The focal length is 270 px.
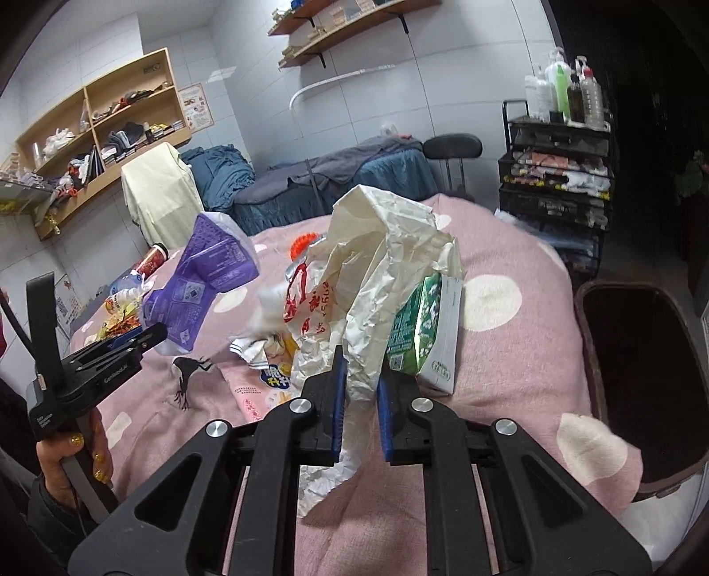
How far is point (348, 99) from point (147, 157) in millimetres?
1377

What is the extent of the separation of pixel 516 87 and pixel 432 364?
4.283 ft

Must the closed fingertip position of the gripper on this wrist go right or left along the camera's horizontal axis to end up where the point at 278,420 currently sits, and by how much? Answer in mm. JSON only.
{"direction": "left", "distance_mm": 25}

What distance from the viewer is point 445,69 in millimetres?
980

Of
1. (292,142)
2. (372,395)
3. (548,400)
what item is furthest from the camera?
(292,142)

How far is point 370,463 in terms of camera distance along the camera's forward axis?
0.152 meters

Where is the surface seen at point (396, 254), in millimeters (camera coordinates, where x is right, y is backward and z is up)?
(13, -95, 11)

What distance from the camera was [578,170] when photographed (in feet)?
1.593

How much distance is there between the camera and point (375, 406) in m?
0.104

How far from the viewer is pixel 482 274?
0.262m

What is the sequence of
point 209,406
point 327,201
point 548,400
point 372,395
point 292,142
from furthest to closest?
point 292,142
point 327,201
point 209,406
point 548,400
point 372,395

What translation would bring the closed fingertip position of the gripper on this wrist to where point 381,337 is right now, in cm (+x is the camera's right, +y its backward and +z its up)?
(0.7, 3.2, 1.8)

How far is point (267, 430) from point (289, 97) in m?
2.380

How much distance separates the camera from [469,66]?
89.2 centimetres

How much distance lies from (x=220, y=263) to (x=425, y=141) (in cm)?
143.7

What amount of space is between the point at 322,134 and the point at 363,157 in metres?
1.020

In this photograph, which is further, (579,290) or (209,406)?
(579,290)

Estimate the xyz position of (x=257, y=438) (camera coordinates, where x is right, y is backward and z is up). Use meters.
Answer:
(-0.028, -0.063, -0.042)

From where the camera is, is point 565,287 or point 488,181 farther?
point 488,181

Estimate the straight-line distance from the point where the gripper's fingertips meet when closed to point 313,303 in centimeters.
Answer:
4.1

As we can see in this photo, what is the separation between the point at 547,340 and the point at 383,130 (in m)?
1.609

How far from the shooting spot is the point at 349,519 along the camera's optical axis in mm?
111

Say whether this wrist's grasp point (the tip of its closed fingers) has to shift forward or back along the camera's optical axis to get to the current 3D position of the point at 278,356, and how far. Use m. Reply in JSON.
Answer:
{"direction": "forward", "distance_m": 0.117}

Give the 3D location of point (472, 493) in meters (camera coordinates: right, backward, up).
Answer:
(0.025, -0.043, -0.046)

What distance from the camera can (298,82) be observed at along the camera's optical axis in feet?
5.318

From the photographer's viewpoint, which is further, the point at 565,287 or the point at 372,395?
the point at 565,287

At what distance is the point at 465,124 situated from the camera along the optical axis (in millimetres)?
1118
